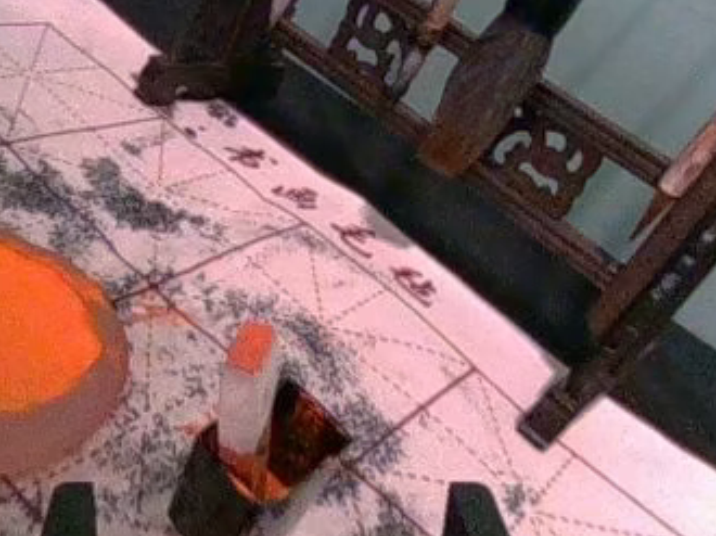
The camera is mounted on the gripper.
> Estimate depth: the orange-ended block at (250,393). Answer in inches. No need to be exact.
around 8 inches
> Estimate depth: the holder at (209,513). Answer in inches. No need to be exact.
around 9 inches
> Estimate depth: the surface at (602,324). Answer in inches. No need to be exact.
around 14 inches
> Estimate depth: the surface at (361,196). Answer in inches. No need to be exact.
around 18 inches
